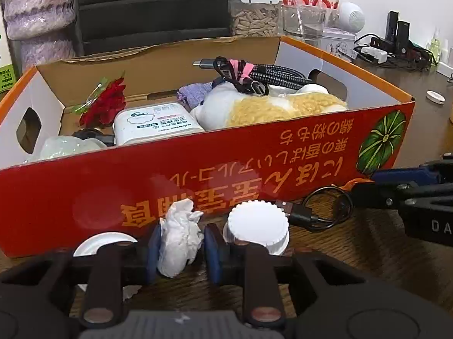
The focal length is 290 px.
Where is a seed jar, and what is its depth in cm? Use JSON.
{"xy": [253, 16], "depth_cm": 47.3}
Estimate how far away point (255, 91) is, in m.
0.230
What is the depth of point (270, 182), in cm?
17.4
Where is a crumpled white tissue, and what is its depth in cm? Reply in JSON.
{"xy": [180, 238], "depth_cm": 14.0}
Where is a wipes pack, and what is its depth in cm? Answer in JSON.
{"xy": [153, 125], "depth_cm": 20.4}
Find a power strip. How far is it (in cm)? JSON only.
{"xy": [378, 53], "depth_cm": 53.1}
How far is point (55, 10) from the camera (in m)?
0.400
